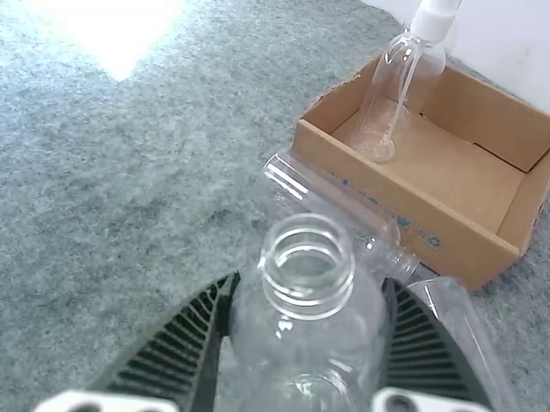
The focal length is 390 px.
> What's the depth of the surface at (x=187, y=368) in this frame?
8.9 centimetres.
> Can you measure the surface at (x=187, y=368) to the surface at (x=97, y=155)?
24.1 centimetres.
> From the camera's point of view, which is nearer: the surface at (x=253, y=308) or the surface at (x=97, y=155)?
The surface at (x=253, y=308).
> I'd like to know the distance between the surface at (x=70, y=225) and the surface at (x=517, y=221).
30.2 centimetres.
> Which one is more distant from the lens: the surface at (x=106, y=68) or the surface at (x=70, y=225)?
The surface at (x=106, y=68).
